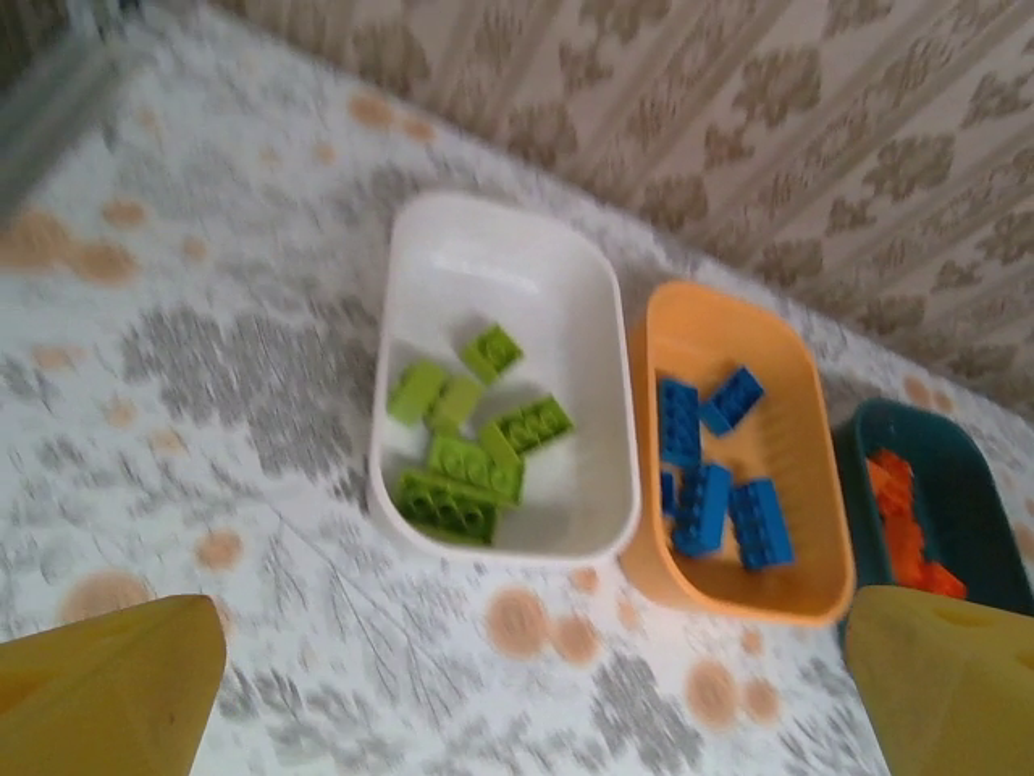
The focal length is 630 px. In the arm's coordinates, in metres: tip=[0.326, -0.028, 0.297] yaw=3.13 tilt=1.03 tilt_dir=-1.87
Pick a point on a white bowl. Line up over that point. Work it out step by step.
White bowl: pixel (485, 243)
Where the gripper would land: (297, 706)
Error right in the picture: about 0.080 m
Error up in the picture: about 0.302 m
Picture right, in the arm's axes = (cos(yaw), sin(yaw)) = (cos(3.13), sin(3.13)) = (-1.000, 0.012)
Picture up, in the arm's axes = (-sin(yaw), cos(yaw)) = (-0.012, -1.000)
Move = error right * picture right + error up * picture up = 0.080 * (-1.000, 0.012) + 0.302 * (-0.012, -1.000) = (-0.084, -0.301) m
Target = tip + move = (0.326, -0.028) + (-0.084, -0.301) = (0.242, -0.329) m
Length of the move = sqrt((-0.084)^2 + (-0.301)^2) = 0.313 m
Lined up to begin with (within 0.02 m)? 0.313 >= 0.02, so no
